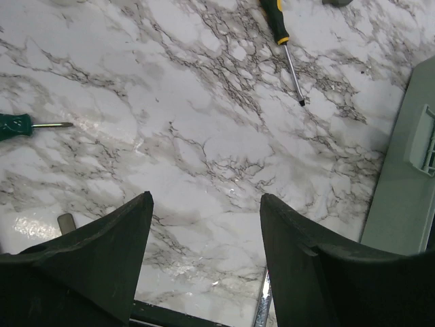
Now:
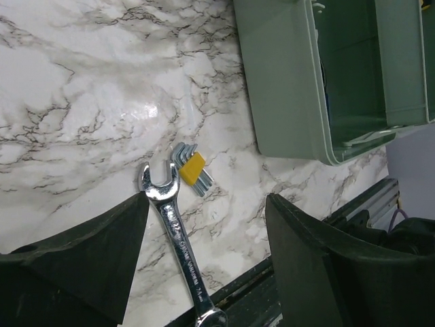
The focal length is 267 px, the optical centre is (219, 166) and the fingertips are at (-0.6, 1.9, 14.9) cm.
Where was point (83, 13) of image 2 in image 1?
[295, 129]
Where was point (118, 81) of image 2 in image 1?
[292, 167]
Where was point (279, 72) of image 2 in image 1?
[398, 215]
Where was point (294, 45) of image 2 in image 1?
[417, 203]
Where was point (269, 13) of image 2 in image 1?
[408, 175]
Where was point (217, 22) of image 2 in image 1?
[367, 164]
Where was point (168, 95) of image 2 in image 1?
[313, 189]
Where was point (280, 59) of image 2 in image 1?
[402, 207]
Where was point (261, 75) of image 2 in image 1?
[383, 210]
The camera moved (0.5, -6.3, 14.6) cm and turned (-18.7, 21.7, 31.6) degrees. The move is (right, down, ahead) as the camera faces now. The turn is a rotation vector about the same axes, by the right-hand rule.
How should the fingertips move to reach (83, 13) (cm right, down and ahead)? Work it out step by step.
Same point in image 1: (295, 129)
Lens distortion: small
Corrected for the turn = (295, 129) rotated by (18.7, -21.7, -31.6) degrees = (139, 27)
Disparity in x = 139 - 83 = 56 px
Pixels from centre = 139 - 219 = -80 px
Depth = (focal length · move right - pixels from centre · move ahead) / disparity = (267 · 0.5 - (-80) · 14.6) / 56 = (133.5 - (-1168)) / 56 = 1301.5 / 56 = 23.2 cm
Right of the camera = (x - centre x) · depth / focal length = (83 - 219) · 23.2 / 267 = -11.8 cm
Down from the camera = (y - centre y) · depth / focal length = (13 - 166) · 23.2 / 267 = -13.3 cm
From the fingertips = (right, down, depth) - fingertips = (-11.8, -13.3, 23.2) - (-0.6, 1.9, 14.9) = (-11.2, -15.2, 8.3) cm
Is that point where the fingertips would close? no
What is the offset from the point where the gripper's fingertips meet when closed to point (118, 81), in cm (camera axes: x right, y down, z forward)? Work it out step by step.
Same point in image 1: (292, 167)
Lens distortion: small
Corrected for the turn = (292, 167) rotated by (18.7, -21.7, -31.6) degrees = (159, 69)
Disparity in x = 159 - 118 = 41 px
Pixels from centre = 159 - 219 = -60 px
Depth = (focal length · move right - pixels from centre · move ahead) / disparity = (267 · 0.5 - (-60) · 14.6) / 41 = (133.5 - (-876)) / 41 = 1009.5 / 41 = 24.6 cm
Right of the camera = (x - centre x) · depth / focal length = (118 - 219) · 24.6 / 267 = -9.3 cm
Down from the camera = (y - centre y) · depth / focal length = (81 - 166) · 24.6 / 267 = -7.8 cm
From the fingertips = (right, down, depth) - fingertips = (-9.3, -7.8, 24.6) - (-0.6, 1.9, 14.9) = (-8.7, -9.7, 9.7) cm
Is that point where the fingertips would close? no
